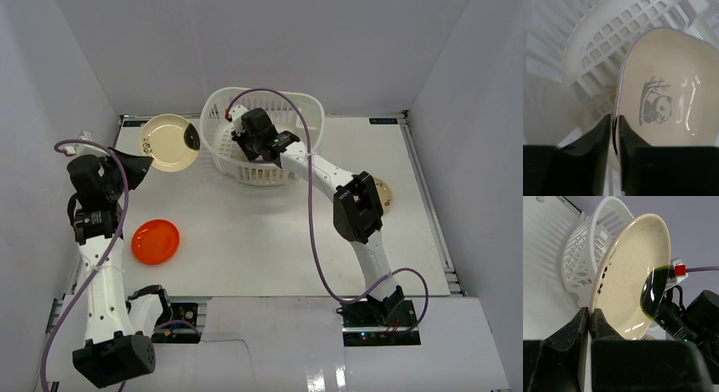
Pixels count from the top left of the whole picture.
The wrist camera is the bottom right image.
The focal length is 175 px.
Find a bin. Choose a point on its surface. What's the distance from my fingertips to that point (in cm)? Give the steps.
Where the fingertips would meet: pixel (591, 311), depth ≈ 14.9 cm
Bin: pixel (585, 255), depth ≈ 39.4 cm
Forward = object depth - fingertip depth = 39.4 - 14.9 = 24.5 cm
Right of the fingertips ≈ -2.2 cm
Down from the fingertips ≈ -10.0 cm
Total distance = sqrt(forward^2 + right^2 + down^2) = sqrt(24.5^2 + (-2.2)^2 + (-10.0)^2) = 26.6 cm
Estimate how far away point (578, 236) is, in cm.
46.6
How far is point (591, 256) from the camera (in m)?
0.38
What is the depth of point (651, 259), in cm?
21.0
